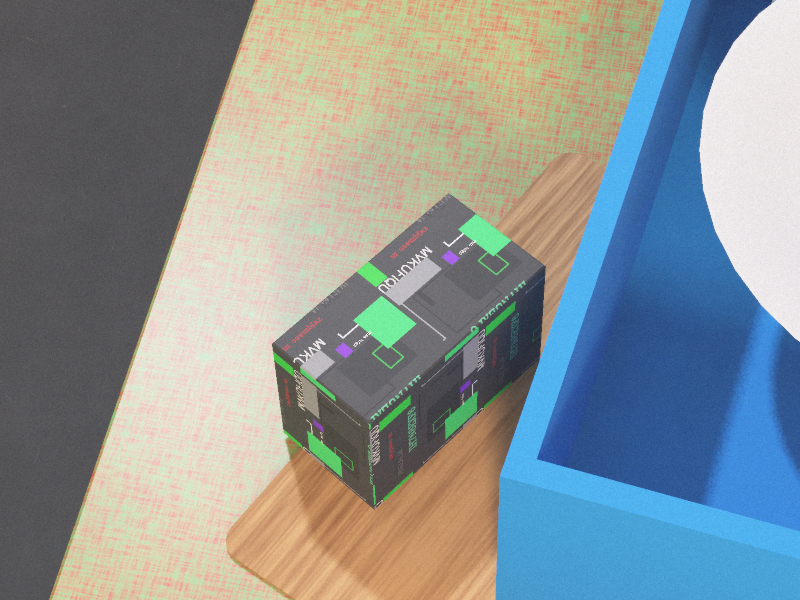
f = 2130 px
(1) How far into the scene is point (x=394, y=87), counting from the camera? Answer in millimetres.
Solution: 1136 millimetres
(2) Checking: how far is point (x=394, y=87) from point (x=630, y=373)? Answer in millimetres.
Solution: 217 millimetres
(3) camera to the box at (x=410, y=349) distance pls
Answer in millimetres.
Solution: 946 millimetres
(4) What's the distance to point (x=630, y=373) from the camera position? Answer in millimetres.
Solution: 1027 millimetres
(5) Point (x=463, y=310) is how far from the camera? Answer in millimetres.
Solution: 957 millimetres
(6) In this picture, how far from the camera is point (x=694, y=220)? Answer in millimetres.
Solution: 1077 millimetres
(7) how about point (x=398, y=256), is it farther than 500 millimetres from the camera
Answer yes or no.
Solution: yes
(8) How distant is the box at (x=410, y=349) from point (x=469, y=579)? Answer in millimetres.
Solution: 112 millimetres
